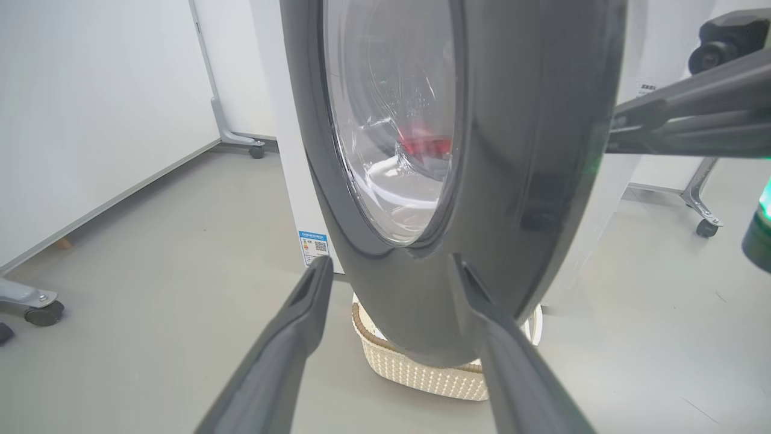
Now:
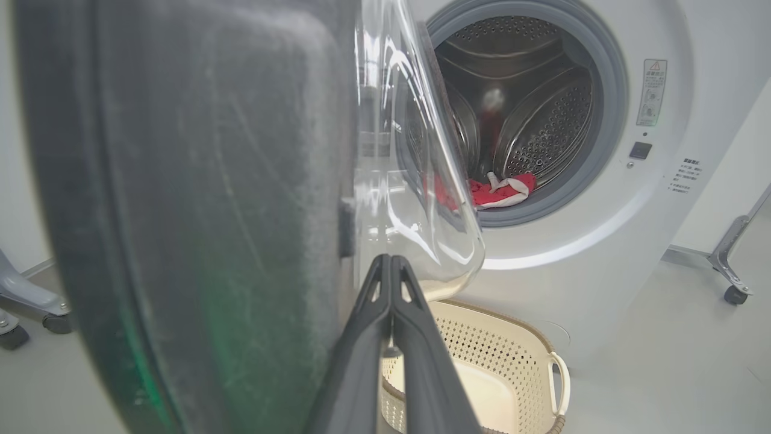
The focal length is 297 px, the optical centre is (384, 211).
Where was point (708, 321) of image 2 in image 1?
[681, 254]
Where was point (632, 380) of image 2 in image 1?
[607, 313]
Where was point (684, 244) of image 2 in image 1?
[658, 183]
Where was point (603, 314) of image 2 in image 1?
[573, 252]
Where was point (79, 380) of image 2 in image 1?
[69, 366]
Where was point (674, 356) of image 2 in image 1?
[648, 288]
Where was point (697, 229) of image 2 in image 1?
[669, 167]
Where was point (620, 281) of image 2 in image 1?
[587, 218]
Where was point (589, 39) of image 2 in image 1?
out of view
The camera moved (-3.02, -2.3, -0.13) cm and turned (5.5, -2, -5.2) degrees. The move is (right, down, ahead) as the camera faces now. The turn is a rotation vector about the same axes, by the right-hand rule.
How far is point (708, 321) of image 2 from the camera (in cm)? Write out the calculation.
Same point in image 1: (681, 254)
Lens distortion: too large to triangulate
Depth: about 68.8 cm
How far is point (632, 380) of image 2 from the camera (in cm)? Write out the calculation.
Same point in image 1: (607, 313)
Lens distortion: too large to triangulate
Depth: about 54.1 cm
